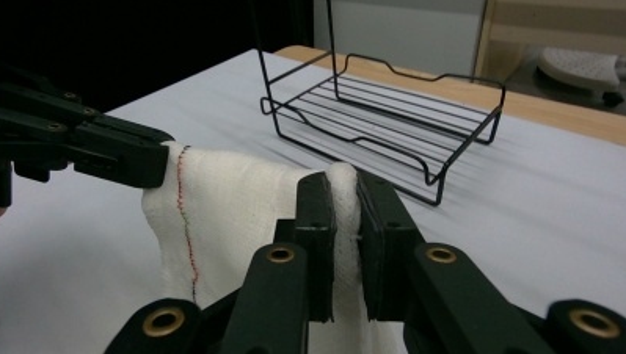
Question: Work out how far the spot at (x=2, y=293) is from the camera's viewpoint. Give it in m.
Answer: 0.262 metres.

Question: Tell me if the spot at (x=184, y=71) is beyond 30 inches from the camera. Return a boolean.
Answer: True

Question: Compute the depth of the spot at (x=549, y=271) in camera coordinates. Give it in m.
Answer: 0.224 metres.

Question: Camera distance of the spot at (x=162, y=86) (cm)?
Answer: 147.9 centimetres.

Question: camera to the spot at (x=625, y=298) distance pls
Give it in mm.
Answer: 206 millimetres.

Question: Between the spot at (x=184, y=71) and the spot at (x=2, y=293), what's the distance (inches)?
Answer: 55.2 inches.

